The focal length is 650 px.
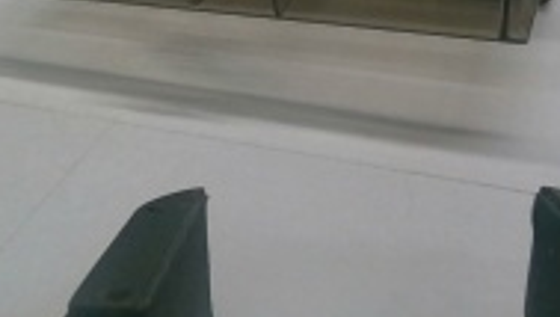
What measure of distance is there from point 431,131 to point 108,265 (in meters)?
0.148

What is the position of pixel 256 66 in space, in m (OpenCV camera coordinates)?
(-0.009, -0.035, 0.251)

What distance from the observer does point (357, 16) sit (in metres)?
0.203

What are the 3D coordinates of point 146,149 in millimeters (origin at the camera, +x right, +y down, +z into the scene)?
(-45, -3, 223)

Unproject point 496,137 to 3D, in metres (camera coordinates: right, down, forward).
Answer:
(0.069, -0.006, 0.201)

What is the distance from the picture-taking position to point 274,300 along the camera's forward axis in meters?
0.167

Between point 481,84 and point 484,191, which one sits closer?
point 484,191

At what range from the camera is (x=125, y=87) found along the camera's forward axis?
9.98 inches

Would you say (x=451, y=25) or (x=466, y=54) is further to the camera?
(x=466, y=54)

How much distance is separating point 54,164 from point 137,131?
1.18 inches

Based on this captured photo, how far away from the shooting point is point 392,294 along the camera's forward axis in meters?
0.163

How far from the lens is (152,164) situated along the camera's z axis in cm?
21.6

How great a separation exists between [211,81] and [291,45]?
0.118 feet

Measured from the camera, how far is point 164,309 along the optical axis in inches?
3.00

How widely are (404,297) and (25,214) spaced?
122mm

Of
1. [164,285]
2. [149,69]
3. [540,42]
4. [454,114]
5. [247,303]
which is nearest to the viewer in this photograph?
[164,285]

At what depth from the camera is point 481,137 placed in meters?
0.202

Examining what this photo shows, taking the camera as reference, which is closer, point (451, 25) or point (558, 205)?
point (558, 205)

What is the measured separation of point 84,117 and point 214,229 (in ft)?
0.272

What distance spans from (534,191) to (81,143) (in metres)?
0.152

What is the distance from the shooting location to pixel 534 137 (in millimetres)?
199

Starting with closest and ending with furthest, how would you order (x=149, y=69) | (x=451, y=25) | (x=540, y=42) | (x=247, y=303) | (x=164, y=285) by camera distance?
(x=164, y=285) < (x=247, y=303) < (x=451, y=25) < (x=540, y=42) < (x=149, y=69)

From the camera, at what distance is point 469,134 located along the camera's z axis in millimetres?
205
